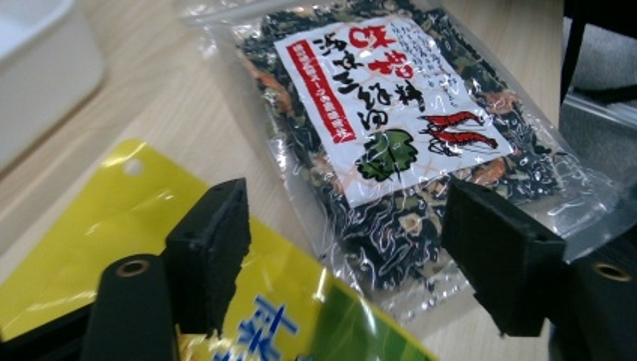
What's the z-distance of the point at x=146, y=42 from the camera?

20.9 cm.

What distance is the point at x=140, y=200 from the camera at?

13.0 cm.

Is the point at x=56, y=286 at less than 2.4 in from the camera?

No.

